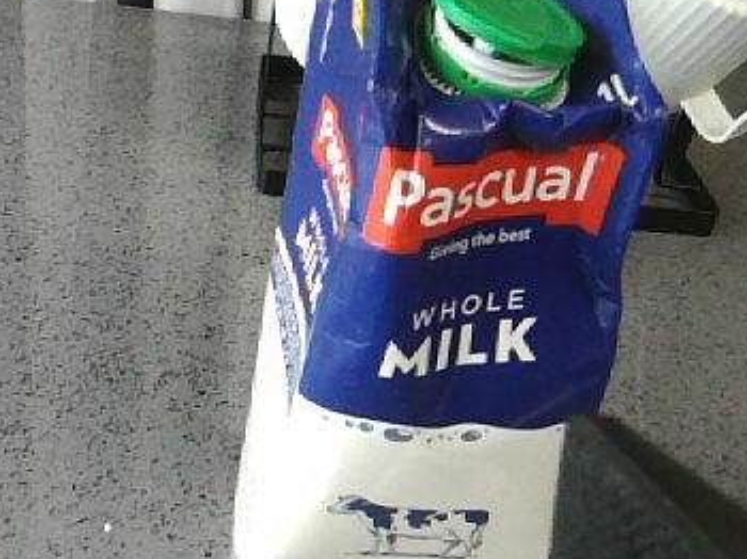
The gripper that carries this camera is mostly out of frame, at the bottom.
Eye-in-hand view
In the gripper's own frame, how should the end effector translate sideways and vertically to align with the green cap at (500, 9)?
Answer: 4 centimetres to the right, 4 centimetres up.
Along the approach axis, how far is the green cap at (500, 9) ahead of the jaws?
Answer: About 10 centimetres.
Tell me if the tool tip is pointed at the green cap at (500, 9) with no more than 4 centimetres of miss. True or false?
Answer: False.
